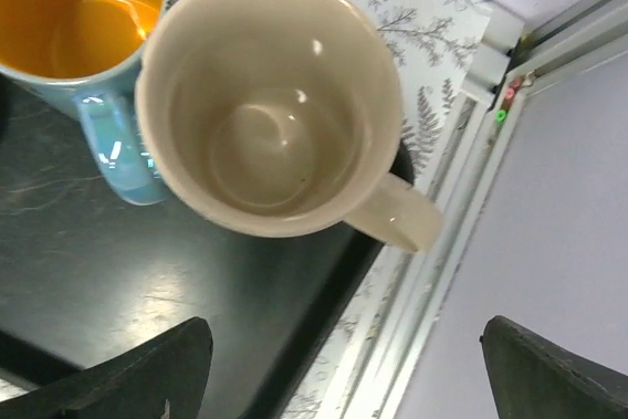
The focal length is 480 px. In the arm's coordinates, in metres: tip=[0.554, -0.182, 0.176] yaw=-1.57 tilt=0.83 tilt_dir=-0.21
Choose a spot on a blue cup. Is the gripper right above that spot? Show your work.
Blue cup: pixel (92, 98)
Spot straight below the gripper: (294, 277)
Error right in the image ≈ -0.089 m
Error up in the image ≈ 0.083 m
Image right, in the arm's axes = (cos(yaw), sin(yaw)) = (cos(-1.57), sin(-1.57)) = (0.001, -1.000)
Image up, in the arm's axes = (-sin(yaw), cos(yaw)) = (1.000, 0.001)
Move = error right * image right + error up * image up = -0.089 * (0.001, -1.000) + 0.083 * (1.000, 0.001) = (0.083, 0.089) m
Goal = tip + move = (0.554, -0.182) + (0.083, 0.089) = (0.637, -0.093) m
Distance to move = sqrt(0.083^2 + 0.089^2) = 0.122 m
Lined up (within 0.02 m)? 0.122 >= 0.02, so no
